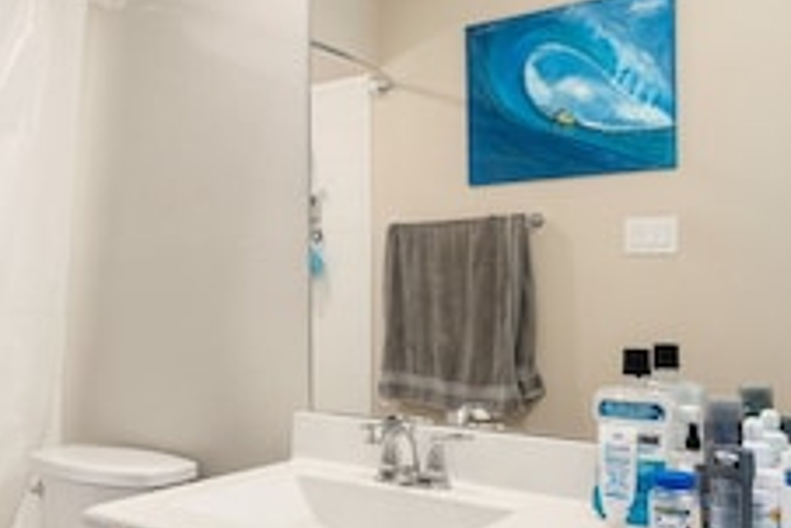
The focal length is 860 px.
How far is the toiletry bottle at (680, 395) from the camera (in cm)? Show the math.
Edge pixels: (669, 341), (691, 465)
True span ~ 19.8 cm
Apparent span = sqrt((691 - 669)**2 + (465 - 341)**2) = 126 px
Distance from the camera = focal length * true span / apparent span = 860 * 19.8 / 126 = 135.1 cm
